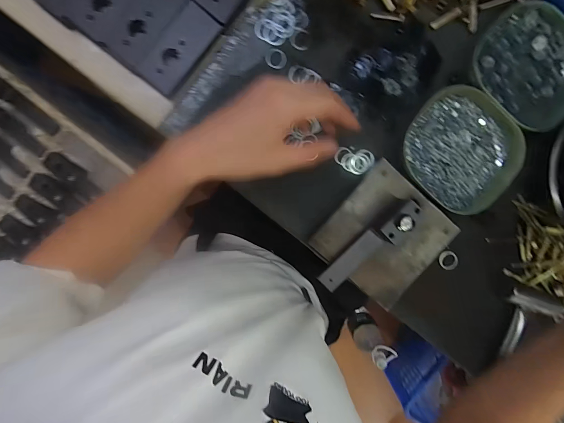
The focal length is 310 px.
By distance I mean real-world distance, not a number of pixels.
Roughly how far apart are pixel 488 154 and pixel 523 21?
170 millimetres

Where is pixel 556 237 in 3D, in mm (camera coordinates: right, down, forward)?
(386, 37, 431)

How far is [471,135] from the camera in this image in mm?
414

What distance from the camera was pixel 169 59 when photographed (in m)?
0.367

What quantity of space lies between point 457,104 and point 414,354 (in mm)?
870

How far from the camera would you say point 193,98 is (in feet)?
1.288

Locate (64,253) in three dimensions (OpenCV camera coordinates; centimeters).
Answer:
(-22.6, 4.3, 31.7)

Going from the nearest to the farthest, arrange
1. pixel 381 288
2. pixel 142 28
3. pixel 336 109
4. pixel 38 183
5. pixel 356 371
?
1. pixel 336 109
2. pixel 142 28
3. pixel 381 288
4. pixel 38 183
5. pixel 356 371

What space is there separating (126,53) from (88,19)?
0.181 ft

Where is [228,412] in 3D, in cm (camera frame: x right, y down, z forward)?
(-3.8, 14.3, 21.7)

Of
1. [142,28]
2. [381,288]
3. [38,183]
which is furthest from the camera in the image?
[38,183]

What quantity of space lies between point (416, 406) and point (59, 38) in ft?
4.233

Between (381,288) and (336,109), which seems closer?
(336,109)

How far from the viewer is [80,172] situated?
55.6 centimetres

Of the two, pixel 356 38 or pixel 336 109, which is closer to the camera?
pixel 336 109

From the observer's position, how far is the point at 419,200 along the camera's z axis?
1.337 ft

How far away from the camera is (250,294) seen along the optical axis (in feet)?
1.307

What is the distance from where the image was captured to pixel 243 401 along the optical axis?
0.767ft

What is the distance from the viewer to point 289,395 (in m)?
0.264

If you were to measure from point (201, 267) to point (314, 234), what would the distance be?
0.551 feet

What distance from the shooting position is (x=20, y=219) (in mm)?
552

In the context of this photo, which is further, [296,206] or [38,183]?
[38,183]

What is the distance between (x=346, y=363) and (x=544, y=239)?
76.8cm
